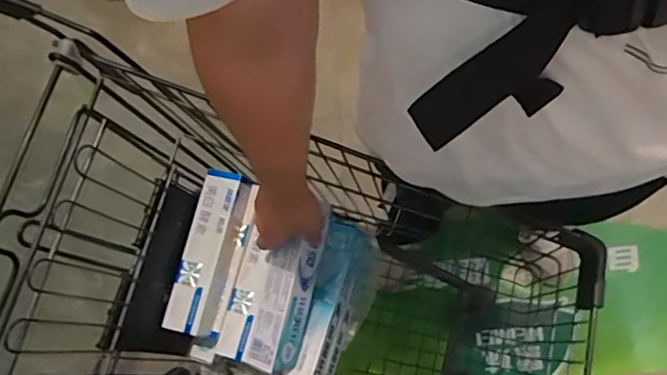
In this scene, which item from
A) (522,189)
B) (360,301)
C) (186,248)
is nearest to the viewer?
(522,189)

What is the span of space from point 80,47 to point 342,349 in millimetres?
570

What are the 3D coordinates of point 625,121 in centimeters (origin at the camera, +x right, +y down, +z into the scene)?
(18.0, -4.1, 32.5)

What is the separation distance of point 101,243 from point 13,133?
1.221 meters

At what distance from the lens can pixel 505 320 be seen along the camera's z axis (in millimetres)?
1156

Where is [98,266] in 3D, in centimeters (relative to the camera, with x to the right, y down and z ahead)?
(-28.5, 9.7, 68.8)

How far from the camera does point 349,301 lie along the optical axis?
867mm

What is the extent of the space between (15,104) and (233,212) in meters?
1.218

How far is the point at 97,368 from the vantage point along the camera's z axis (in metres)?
0.684

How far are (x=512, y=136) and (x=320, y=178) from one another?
0.400 m

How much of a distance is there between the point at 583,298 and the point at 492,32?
440mm

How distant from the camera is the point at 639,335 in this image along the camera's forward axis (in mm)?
1285

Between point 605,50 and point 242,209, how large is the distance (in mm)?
595

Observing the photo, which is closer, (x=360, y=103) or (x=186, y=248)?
(x=360, y=103)

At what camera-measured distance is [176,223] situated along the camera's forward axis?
30.40 inches

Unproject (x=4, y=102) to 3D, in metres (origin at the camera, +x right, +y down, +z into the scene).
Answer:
(-0.939, -0.242, 1.639)

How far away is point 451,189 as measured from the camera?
0.590 meters

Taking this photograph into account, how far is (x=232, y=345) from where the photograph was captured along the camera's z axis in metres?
0.770

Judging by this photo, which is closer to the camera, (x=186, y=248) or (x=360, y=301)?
(x=186, y=248)

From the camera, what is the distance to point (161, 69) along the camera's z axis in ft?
5.077

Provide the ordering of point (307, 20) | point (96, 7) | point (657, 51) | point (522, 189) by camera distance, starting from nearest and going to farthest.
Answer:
point (657, 51) < point (307, 20) < point (522, 189) < point (96, 7)

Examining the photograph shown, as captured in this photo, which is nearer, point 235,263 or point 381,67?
point 381,67

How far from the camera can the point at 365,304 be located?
90.1 centimetres
